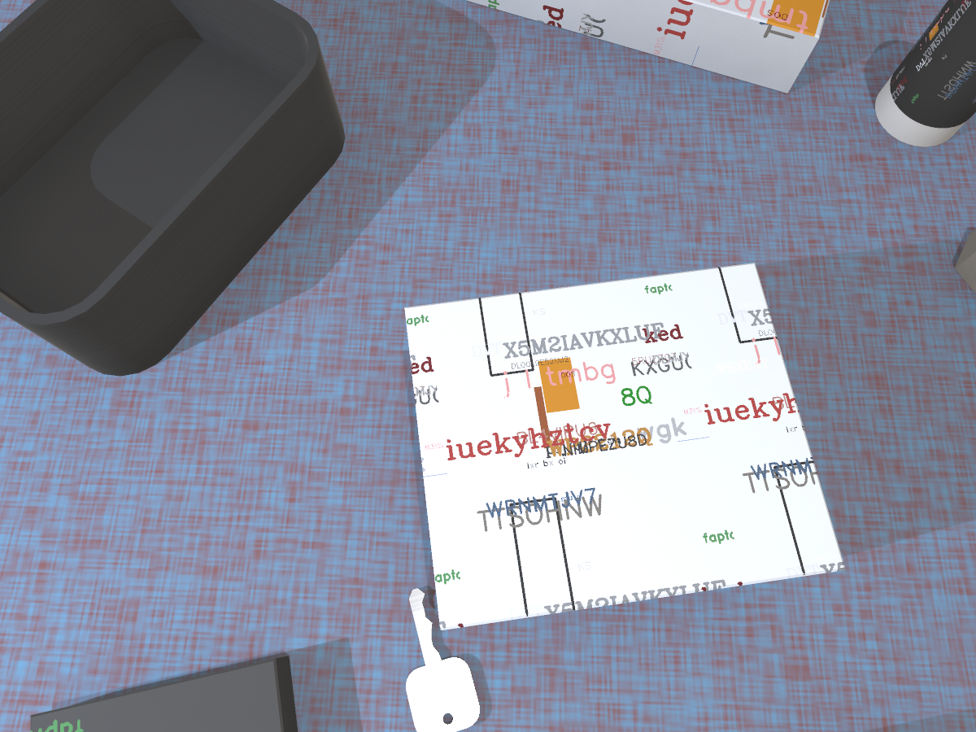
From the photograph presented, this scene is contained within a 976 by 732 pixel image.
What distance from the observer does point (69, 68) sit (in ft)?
1.144

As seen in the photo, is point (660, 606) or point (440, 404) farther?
point (660, 606)

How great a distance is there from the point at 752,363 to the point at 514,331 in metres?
0.083

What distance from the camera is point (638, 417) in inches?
9.39

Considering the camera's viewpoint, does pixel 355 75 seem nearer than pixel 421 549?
No

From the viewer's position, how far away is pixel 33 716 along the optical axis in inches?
10.27

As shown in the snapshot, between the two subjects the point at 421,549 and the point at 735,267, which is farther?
the point at 421,549

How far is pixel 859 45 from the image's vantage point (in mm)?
390

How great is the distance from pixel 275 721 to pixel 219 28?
12.88 inches

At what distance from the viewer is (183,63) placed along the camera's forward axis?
382 mm

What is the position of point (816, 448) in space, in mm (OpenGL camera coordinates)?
(146, -37, -315)

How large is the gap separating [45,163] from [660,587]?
0.355 m

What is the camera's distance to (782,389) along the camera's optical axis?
0.793 ft

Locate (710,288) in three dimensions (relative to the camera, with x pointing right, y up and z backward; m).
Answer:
(0.080, 0.028, -0.254)

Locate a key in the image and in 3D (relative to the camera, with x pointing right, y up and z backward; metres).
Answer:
(438,682), at (-0.019, -0.125, -0.280)

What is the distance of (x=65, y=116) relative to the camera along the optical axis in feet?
1.185

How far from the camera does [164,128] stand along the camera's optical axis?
368 millimetres

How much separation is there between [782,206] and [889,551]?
0.170m
